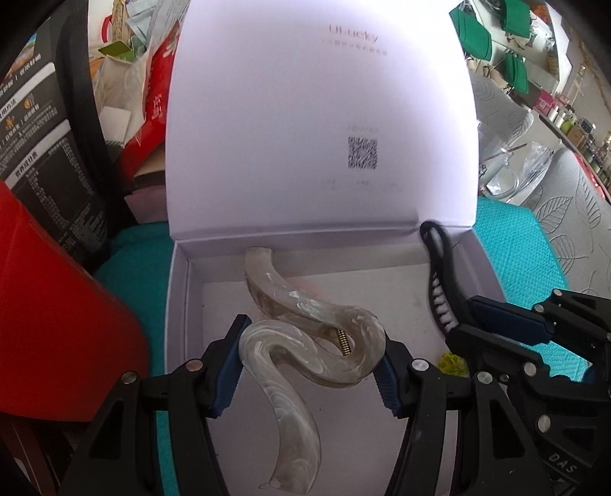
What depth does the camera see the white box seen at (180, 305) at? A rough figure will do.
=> 4 inches
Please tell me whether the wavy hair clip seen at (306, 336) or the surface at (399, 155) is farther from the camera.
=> the surface at (399, 155)
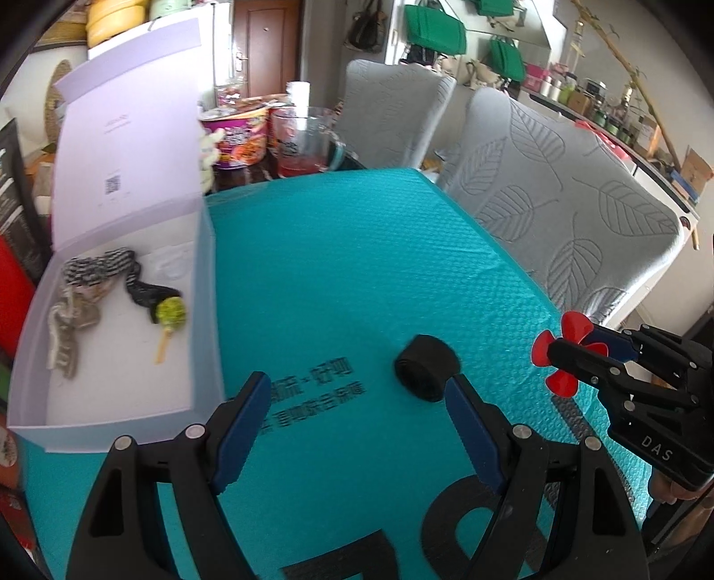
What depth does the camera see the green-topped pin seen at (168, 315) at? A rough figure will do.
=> 7 inches
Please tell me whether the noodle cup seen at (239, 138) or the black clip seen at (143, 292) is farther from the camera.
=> the noodle cup
